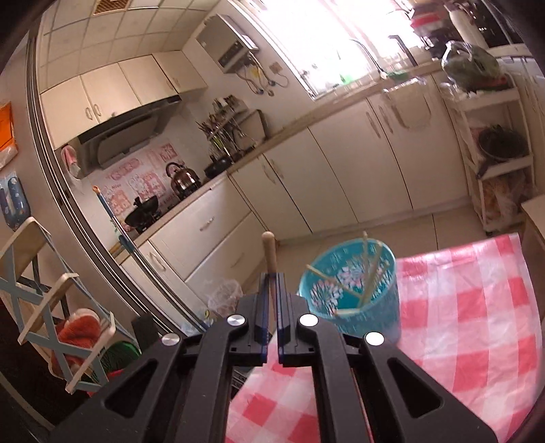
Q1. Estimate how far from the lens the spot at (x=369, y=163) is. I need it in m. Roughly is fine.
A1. About 0.99 metres.

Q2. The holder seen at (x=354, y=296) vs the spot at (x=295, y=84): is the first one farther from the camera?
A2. Nope.

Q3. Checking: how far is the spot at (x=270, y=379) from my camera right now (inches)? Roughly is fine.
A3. About 13 inches.

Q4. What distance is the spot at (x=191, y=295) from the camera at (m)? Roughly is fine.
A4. About 1.16 metres.

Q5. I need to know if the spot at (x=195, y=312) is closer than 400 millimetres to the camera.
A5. Nope.

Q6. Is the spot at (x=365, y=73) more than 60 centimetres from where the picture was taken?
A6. Yep.

